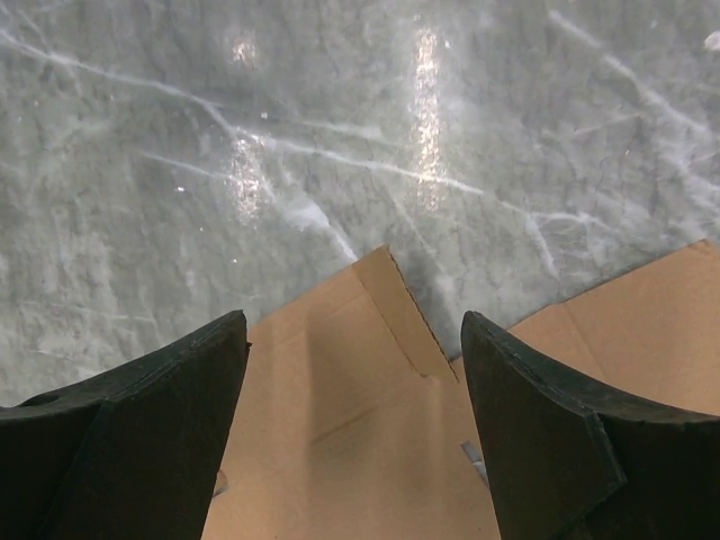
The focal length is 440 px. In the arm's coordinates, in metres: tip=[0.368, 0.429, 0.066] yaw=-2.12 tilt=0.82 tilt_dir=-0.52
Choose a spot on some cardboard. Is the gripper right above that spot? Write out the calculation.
Cardboard: at (353, 424)
Going straight down, the gripper lands at: (361, 304)
Gap right in the image ≈ -0.004 m
Gap up in the image ≈ -0.055 m
Image right, in the arm's axes = (cos(yaw), sin(yaw)) = (cos(-2.12), sin(-2.12)) = (-0.522, -0.853)
Image up, in the arm's axes = (-sin(yaw), cos(yaw)) = (0.853, -0.522)
Move = gap right * image right + gap up * image up = -0.004 * (-0.522, -0.853) + (-0.055) * (0.853, -0.522) = (-0.045, 0.032) m
Goal = tip + move = (0.368, 0.429) + (-0.045, 0.032) = (0.323, 0.461) m
Distance to move = sqrt((-0.045)^2 + 0.032^2) = 0.055 m
Lined up (within 0.02 m)? 0.055 >= 0.02, so no
